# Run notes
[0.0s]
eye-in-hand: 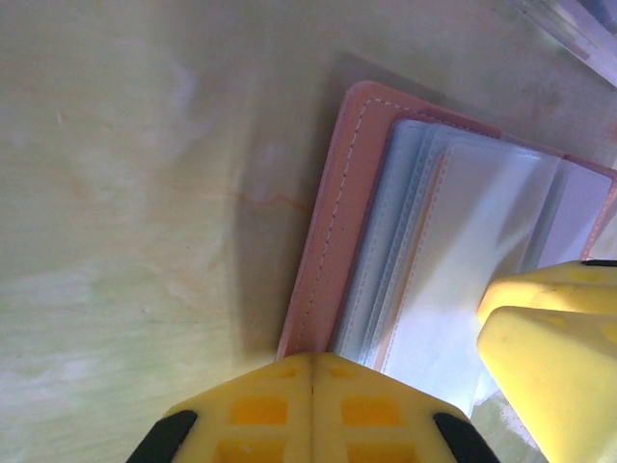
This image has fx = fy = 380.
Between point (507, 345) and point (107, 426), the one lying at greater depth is point (507, 345).
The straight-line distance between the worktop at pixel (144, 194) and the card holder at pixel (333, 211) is 3.7 cm.
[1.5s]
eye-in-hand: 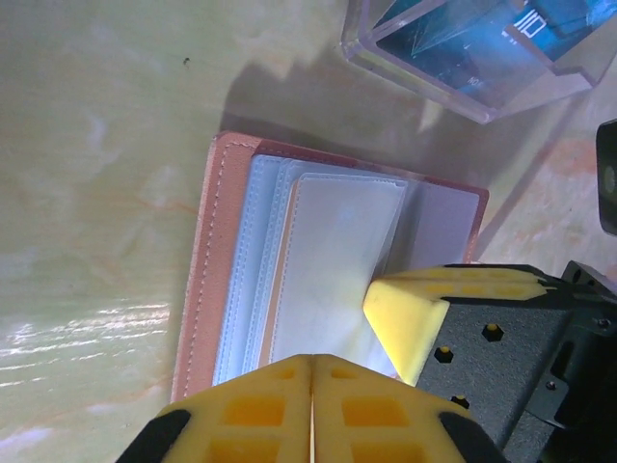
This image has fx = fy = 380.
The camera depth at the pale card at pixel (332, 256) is 13.5 cm.
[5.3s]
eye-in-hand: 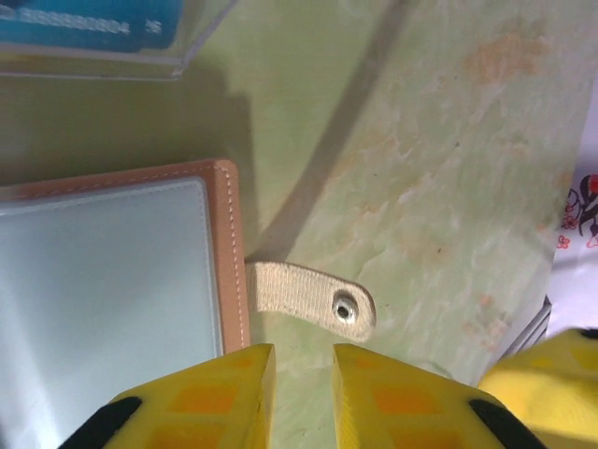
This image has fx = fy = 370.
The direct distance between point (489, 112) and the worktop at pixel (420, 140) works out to 8.9 cm.
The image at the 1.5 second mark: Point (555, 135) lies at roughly 25.7 cm from the camera.
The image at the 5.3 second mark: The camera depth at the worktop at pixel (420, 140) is 20.4 cm.
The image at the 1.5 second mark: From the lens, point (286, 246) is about 12.2 cm away.
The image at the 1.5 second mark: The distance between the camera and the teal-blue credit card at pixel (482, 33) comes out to 13.2 cm.
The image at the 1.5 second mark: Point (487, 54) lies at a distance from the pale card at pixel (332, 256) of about 9.6 cm.
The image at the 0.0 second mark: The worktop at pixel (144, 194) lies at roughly 6.3 cm from the camera.
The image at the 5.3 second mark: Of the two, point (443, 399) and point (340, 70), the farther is point (340, 70).
